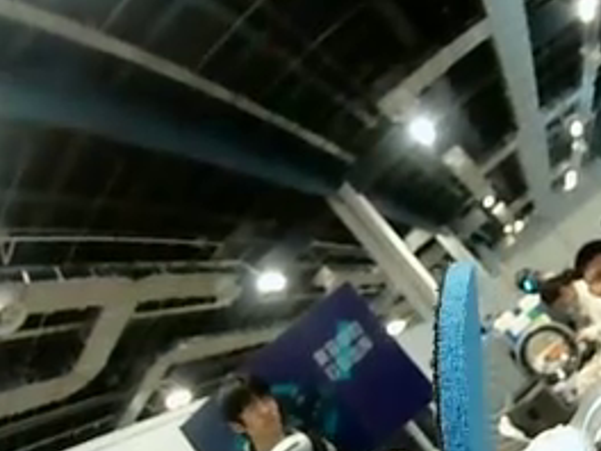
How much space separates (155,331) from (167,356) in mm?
402

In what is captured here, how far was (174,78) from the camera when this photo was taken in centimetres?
474.7

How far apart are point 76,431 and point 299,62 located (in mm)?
5386

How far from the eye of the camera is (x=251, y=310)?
7.293m

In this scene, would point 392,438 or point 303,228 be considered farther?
point 303,228

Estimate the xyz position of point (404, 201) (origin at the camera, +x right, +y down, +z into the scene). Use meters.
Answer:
(1.598, -0.379, 7.440)

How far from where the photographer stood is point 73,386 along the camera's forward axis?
18.901 feet

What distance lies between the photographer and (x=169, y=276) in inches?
246.93

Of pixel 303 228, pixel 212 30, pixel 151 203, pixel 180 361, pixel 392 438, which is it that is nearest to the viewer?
pixel 392 438

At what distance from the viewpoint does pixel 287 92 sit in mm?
5687

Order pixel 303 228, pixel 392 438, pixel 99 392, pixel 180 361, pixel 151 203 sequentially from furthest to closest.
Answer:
pixel 303 228 > pixel 180 361 > pixel 99 392 > pixel 151 203 > pixel 392 438

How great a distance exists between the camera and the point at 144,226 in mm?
5758

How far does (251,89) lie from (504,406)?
13.962ft

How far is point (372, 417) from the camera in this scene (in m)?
1.855

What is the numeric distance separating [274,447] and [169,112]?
4046 millimetres

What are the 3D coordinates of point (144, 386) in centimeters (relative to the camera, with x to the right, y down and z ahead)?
(-237.9, 207.0, 647.6)

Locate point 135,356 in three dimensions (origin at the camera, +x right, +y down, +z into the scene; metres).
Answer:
(-2.521, 1.681, 6.639)

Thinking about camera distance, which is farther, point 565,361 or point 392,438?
point 565,361

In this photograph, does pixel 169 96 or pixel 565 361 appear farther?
pixel 169 96

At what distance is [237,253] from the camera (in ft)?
23.018

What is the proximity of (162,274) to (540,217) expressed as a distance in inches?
212.72

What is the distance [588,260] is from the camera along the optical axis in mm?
1470

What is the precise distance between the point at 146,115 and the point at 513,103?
5.163 m
